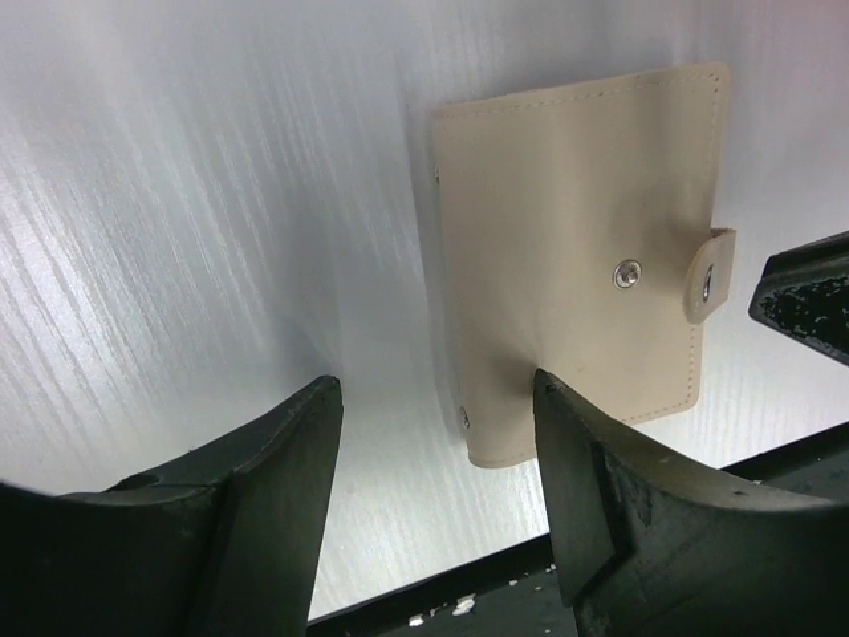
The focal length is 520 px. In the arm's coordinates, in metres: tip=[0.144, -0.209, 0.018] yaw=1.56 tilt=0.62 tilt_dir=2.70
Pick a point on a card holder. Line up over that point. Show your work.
Card holder: at (588, 266)
Spot straight below the gripper: (426, 373)
Gap right in the image ≈ 0.044 m
Gap up in the image ≈ 0.033 m
Image right, in the arm's axes = (cos(yaw), sin(yaw)) = (cos(1.56), sin(1.56)) = (0.011, 1.000)
Image up, in the arm's axes = (-sin(yaw), cos(yaw)) = (-1.000, 0.011)
Move = gap right * image right + gap up * image up = 0.044 * (0.011, 1.000) + 0.033 * (-1.000, 0.011) = (-0.033, 0.044) m
New position = tip + move = (0.144, -0.209) + (-0.033, 0.044) = (0.111, -0.165) m
Length of the move = sqrt((-0.033)^2 + 0.044^2) = 0.055 m
Lined up to begin with (within 0.02 m)? 0.055 >= 0.02, so no
